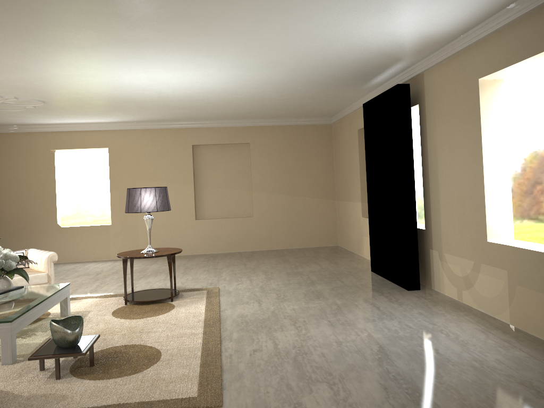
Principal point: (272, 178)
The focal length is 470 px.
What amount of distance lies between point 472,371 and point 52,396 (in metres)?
2.42

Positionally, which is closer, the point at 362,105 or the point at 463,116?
the point at 463,116

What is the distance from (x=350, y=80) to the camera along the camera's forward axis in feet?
18.5

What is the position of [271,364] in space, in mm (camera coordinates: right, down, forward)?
(-5, 1191, 3022)

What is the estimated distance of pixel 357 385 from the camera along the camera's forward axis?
8.68 feet

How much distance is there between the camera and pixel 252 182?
333 inches

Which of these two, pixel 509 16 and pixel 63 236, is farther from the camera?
pixel 63 236

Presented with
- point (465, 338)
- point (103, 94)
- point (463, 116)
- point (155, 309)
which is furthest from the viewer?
point (103, 94)

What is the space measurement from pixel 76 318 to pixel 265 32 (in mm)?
2528

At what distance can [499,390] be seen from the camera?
8.22 ft

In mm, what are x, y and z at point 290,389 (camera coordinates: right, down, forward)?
(103, 1179, 2638)

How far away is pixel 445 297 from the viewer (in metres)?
4.52

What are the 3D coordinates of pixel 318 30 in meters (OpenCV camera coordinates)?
(0.37, -1.18, 3.75)

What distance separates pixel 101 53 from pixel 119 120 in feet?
13.2

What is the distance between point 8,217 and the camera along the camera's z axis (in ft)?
26.1

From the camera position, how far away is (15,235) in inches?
314

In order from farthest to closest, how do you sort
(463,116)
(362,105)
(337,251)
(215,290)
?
1. (337,251)
2. (362,105)
3. (215,290)
4. (463,116)

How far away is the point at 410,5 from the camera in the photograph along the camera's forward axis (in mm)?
3304

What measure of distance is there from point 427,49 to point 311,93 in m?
2.09

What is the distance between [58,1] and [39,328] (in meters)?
2.70

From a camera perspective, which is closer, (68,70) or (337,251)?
(68,70)

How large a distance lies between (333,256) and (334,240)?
4.29 feet

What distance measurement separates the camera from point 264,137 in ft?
27.9
